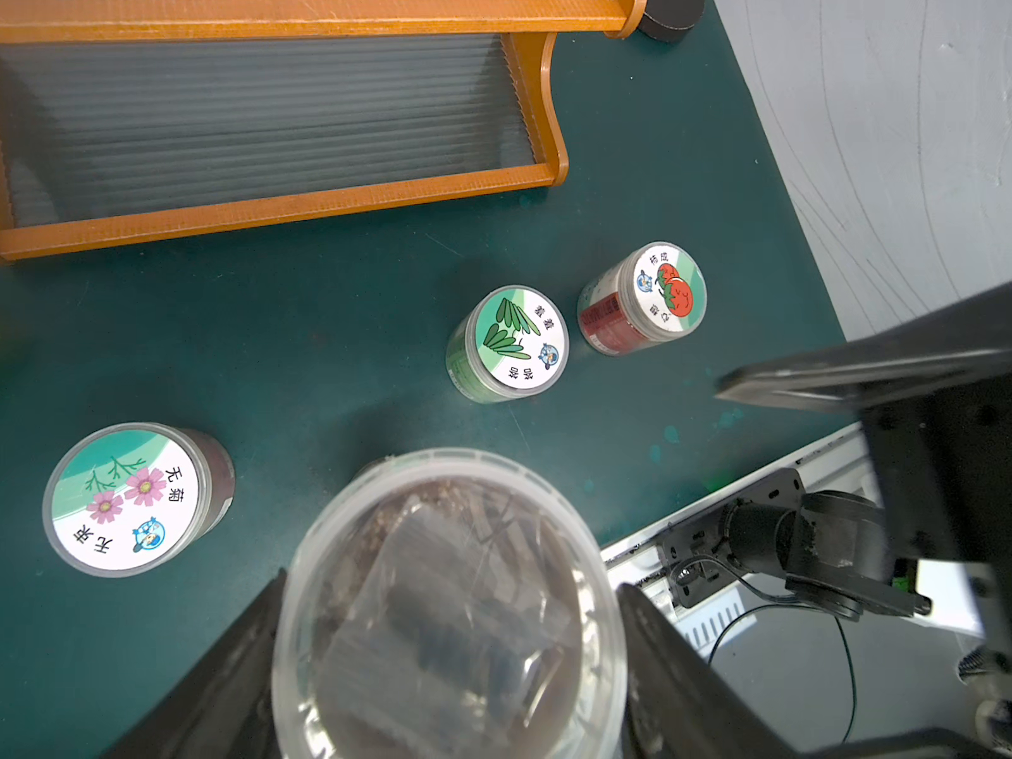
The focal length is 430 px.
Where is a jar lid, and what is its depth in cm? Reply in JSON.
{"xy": [128, 486], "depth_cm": 25.2}
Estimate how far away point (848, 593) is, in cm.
32.8
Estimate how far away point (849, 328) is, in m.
0.570
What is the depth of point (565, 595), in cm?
8.4
